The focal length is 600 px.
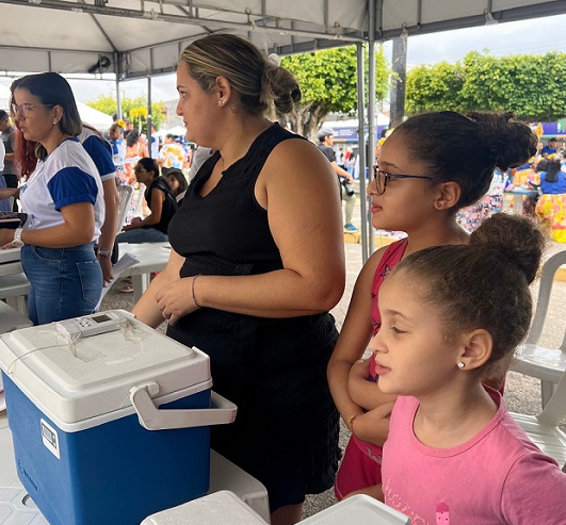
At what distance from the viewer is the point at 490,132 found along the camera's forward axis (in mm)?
1326

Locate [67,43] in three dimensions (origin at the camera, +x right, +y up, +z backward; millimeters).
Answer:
(-2597, 2649, -7155)

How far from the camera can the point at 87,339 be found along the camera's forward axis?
0.92 m

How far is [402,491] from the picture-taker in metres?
0.98

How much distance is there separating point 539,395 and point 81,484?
3197 mm

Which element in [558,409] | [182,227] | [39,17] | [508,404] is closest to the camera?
[182,227]

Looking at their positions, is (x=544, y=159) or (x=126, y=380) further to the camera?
(x=544, y=159)

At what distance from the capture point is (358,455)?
136 centimetres

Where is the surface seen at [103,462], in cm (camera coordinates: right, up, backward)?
(-23, -26, -78)

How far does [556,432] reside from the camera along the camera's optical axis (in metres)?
2.06

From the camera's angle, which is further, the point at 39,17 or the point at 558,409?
the point at 39,17

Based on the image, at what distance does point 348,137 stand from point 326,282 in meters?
16.5

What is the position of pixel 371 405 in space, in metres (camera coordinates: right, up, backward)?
(0.18, -0.30, -1.26)

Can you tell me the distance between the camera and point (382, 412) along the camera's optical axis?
120 cm

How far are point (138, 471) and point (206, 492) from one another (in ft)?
0.53

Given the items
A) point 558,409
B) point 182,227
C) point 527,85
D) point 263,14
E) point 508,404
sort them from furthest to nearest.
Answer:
point 527,85, point 263,14, point 508,404, point 558,409, point 182,227

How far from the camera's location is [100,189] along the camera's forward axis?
2235 millimetres

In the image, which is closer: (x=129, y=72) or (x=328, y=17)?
(x=328, y=17)

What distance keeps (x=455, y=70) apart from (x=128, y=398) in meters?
16.1

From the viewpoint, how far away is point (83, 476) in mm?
764

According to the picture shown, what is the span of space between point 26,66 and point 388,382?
7.40m

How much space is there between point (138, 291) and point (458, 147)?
9.21 ft

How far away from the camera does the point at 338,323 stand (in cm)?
465
